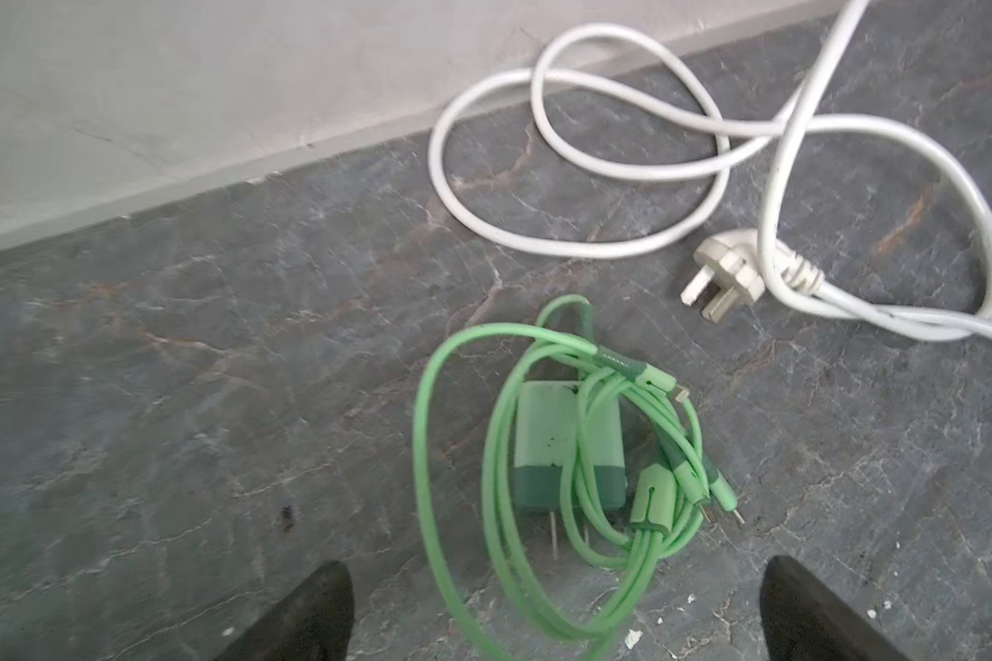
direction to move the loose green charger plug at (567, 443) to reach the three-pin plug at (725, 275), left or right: right
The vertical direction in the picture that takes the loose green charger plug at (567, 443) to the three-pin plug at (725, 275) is up.
